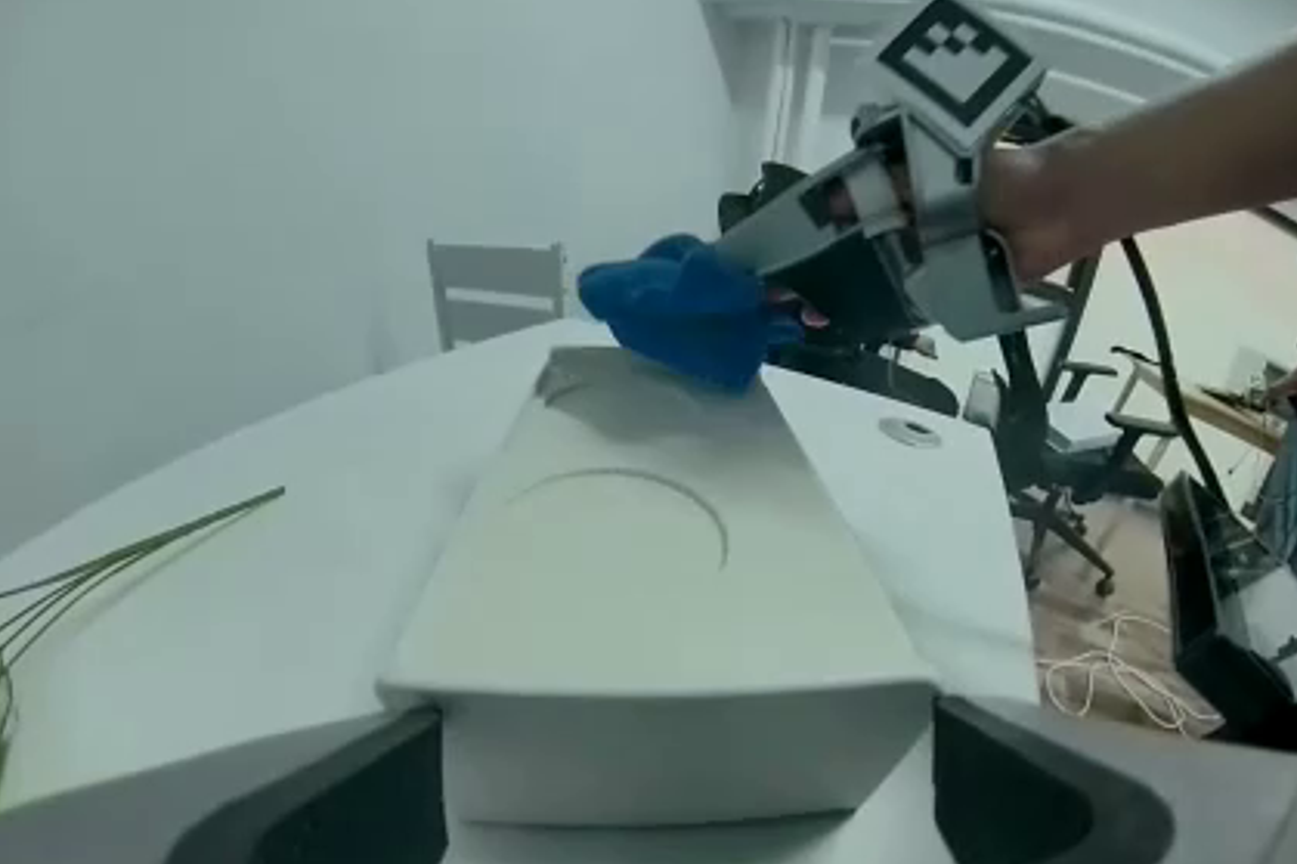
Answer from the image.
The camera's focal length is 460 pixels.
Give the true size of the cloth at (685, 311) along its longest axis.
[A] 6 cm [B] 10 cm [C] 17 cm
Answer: [B] 10 cm
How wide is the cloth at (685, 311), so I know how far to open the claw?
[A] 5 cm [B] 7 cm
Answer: [B] 7 cm
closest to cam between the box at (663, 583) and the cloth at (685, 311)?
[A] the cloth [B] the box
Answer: [B] the box
